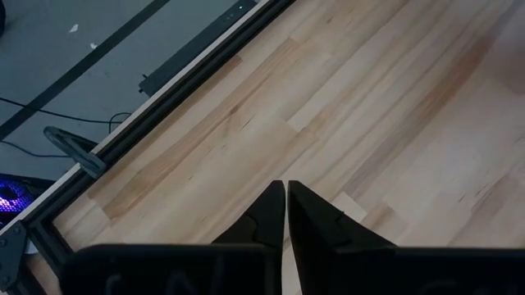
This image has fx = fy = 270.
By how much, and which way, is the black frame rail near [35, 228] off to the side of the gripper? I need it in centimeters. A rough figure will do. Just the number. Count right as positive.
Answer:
-31
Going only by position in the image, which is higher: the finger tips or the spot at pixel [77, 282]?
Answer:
The finger tips
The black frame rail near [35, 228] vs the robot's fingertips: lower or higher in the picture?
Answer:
Lower
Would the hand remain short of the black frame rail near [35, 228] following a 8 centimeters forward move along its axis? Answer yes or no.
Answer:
Yes
